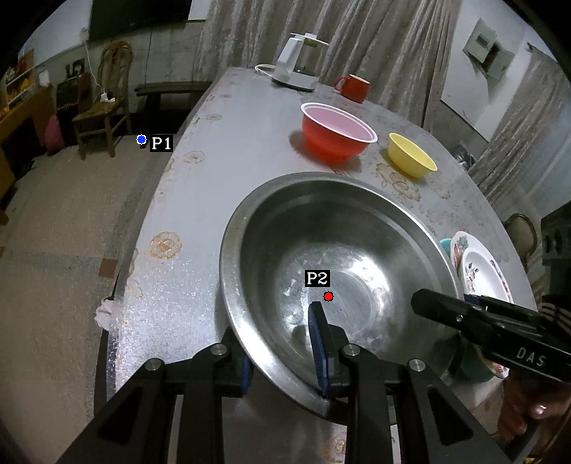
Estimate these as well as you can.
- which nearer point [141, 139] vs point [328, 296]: Point [328, 296]
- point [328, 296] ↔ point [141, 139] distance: 196.7cm
